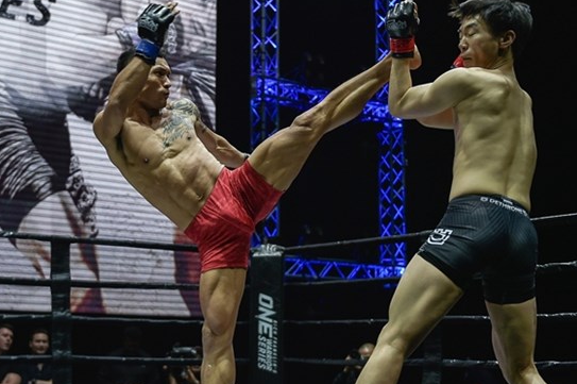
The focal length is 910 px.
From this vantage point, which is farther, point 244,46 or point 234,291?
point 244,46

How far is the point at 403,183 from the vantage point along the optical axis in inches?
329

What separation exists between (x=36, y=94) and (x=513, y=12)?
4.18 metres

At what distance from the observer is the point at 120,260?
6.35m

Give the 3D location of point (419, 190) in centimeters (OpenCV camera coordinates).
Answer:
(134, -1, 931)

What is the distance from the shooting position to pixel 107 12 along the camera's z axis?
6509 millimetres

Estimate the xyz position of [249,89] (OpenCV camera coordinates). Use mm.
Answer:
(-365, -948, 8412)

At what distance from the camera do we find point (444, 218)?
2565 millimetres

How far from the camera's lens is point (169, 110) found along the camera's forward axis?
370 centimetres

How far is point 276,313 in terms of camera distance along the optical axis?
16.1ft

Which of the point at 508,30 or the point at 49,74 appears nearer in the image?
the point at 508,30

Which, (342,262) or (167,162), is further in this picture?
(342,262)

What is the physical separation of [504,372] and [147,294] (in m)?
4.14

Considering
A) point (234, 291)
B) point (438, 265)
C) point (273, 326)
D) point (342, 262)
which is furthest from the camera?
point (342, 262)

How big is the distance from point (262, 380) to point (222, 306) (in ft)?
5.52

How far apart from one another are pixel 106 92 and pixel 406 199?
390 cm

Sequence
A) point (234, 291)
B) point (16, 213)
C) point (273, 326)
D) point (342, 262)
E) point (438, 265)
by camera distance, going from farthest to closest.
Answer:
point (342, 262)
point (16, 213)
point (273, 326)
point (234, 291)
point (438, 265)

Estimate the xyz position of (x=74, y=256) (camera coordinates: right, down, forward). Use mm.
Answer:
(-1458, 442, 6180)

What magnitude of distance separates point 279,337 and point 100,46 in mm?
2679

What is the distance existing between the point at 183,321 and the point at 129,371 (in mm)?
876

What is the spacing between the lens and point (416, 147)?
30.5ft

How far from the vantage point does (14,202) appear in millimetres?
5901

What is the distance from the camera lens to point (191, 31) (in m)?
6.80
